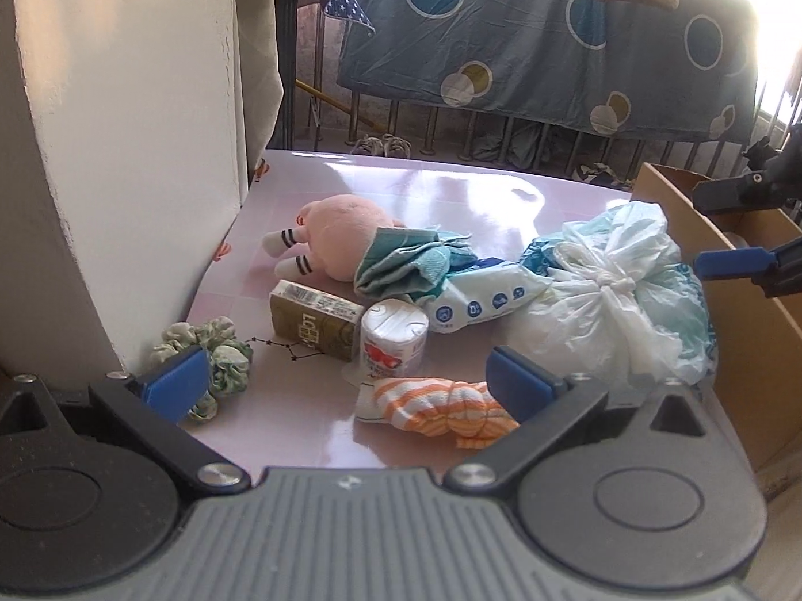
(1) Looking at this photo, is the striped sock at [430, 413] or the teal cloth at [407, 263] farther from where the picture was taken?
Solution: The teal cloth is more distant.
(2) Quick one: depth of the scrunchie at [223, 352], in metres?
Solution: 0.304 metres from the camera.
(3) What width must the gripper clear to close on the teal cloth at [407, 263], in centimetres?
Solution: Something like 6.0 centimetres.
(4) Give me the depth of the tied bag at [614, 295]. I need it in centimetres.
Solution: It's about 29.3 centimetres away.
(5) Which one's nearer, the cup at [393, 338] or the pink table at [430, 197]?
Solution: Going with the cup.
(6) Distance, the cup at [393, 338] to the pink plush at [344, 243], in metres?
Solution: Around 0.127 metres.
